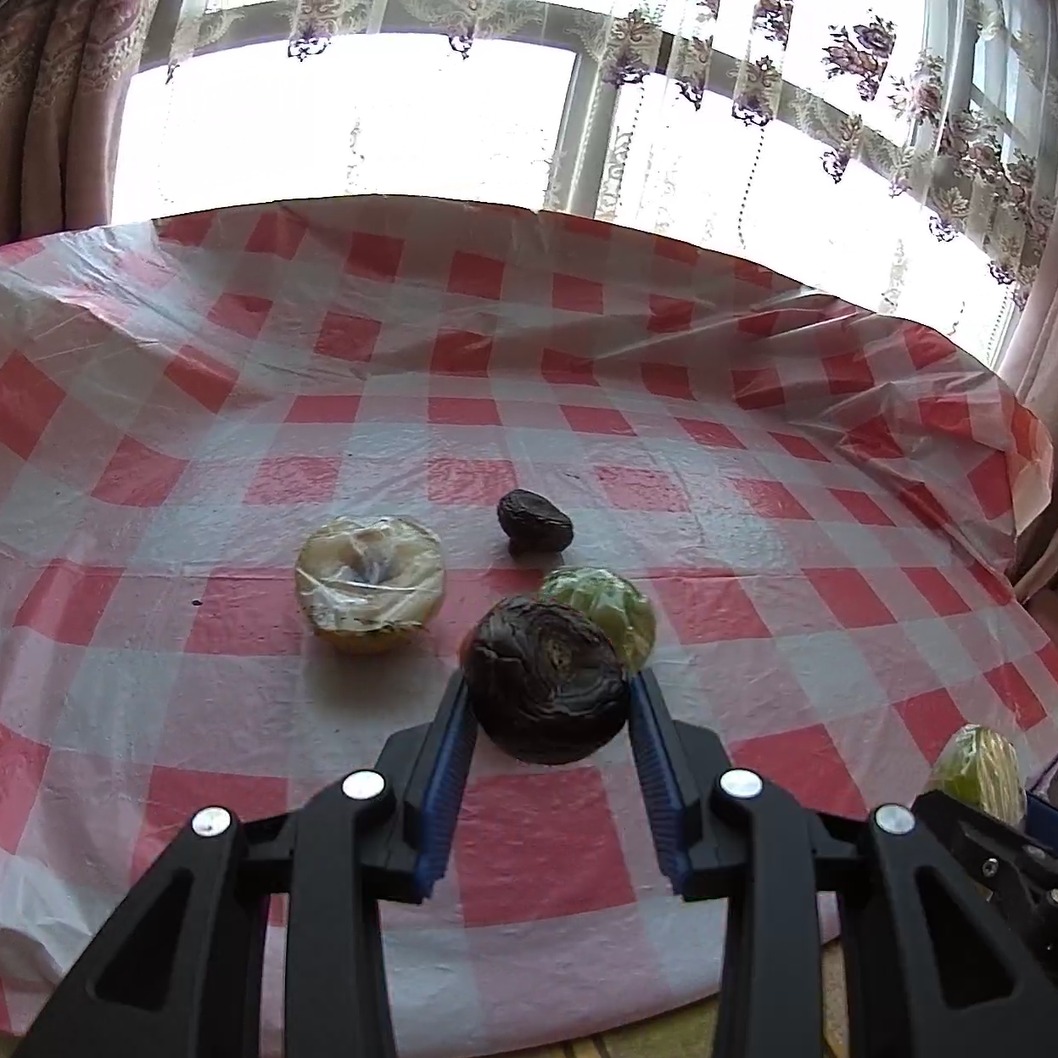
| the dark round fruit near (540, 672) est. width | 3.5 cm |
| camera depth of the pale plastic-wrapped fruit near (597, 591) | 21.2 cm |
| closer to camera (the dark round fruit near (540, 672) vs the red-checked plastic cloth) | the dark round fruit |
